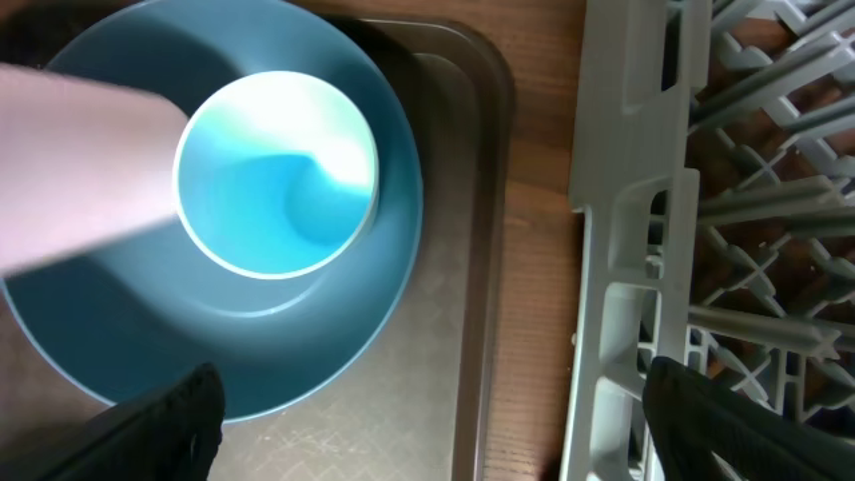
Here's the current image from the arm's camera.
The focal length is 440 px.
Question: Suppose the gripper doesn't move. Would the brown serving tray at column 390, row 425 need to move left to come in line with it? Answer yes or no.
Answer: No

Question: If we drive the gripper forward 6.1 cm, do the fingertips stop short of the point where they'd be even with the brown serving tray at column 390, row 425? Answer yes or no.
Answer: Yes

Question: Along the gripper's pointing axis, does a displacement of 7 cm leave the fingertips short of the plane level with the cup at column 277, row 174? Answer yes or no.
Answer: Yes

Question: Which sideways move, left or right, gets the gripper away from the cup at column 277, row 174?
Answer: Right

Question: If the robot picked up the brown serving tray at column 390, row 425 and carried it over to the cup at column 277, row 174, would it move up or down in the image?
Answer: Up

